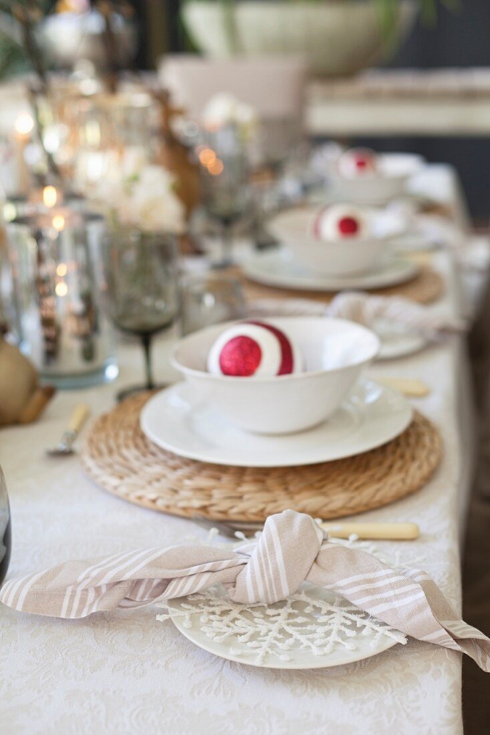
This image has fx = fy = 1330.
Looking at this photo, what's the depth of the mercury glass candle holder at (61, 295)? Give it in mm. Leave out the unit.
1597
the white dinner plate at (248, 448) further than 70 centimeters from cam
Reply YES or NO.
YES
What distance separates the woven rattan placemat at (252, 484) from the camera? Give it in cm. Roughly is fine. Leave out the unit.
130
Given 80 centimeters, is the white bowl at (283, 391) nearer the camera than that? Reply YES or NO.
NO
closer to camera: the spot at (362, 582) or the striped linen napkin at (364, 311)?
spot at (362, 582)
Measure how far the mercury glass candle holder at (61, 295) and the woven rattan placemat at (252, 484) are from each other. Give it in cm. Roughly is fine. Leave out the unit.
43
